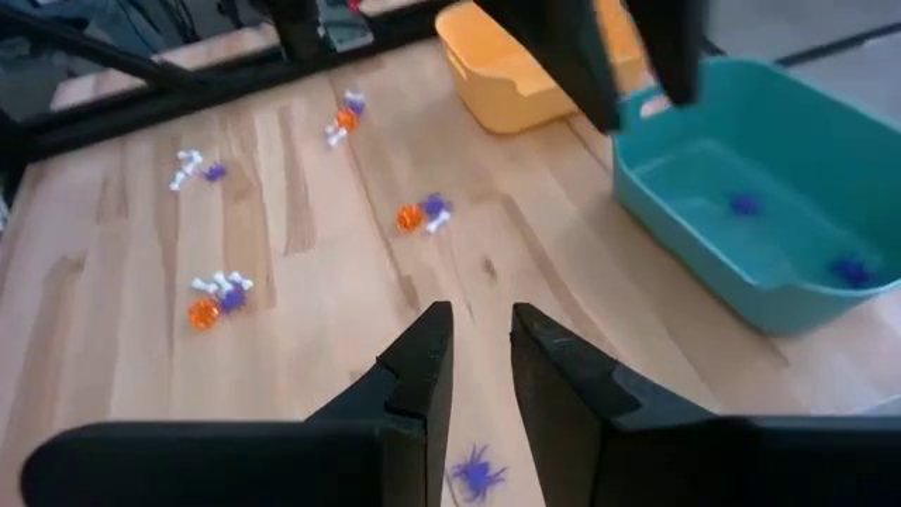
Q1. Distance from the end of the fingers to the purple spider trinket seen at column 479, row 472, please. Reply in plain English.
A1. approx 0.205 meters

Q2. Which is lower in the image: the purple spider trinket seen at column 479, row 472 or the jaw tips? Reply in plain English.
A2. In the image, the purple spider trinket seen at column 479, row 472 appears lower than the jaw tips.

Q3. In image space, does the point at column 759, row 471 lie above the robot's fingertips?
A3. no

